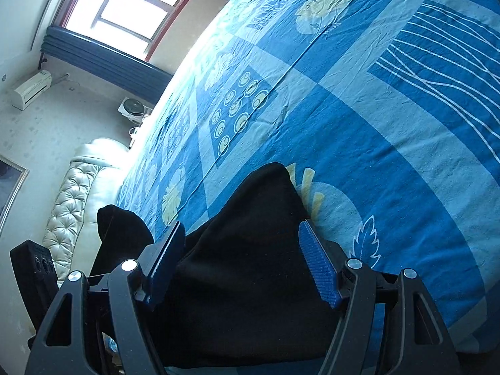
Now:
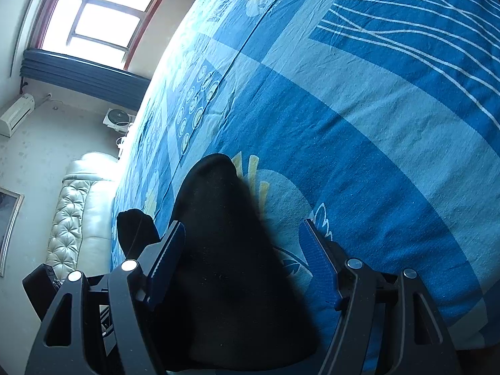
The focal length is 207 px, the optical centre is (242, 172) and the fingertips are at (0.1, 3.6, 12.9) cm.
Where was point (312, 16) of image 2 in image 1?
[370, 51]
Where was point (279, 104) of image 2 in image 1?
[338, 126]
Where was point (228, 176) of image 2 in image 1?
[288, 185]
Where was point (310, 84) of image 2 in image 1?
[368, 115]
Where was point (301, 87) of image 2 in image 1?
[360, 115]
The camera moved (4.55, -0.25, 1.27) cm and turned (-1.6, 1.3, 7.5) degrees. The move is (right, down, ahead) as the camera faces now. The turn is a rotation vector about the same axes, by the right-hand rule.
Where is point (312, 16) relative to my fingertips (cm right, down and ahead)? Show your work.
Match in image 1: (370, 51)
Lens distortion: too large to triangulate
Depth ≈ 13.7 cm
Right of the camera ≈ 6.2 cm
Down from the camera ≈ -13.8 cm
From the fingertips = (right, down, depth) − fingertips = (6.2, -13.8, 13.7) − (0.1, 3.6, 12.9) = (6.1, -17.4, 0.8) cm
Between the fingers? no
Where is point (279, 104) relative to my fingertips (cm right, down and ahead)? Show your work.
Match in image 1: (338, 126)
Lens distortion: too large to triangulate
Depth ≈ 15.2 cm
Right of the camera ≈ 2.8 cm
Down from the camera ≈ -5.2 cm
From the fingertips = (right, down, depth) − fingertips = (2.8, -5.2, 15.2) − (0.1, 3.6, 12.9) = (2.7, -8.8, 2.3) cm
Between the fingers? no
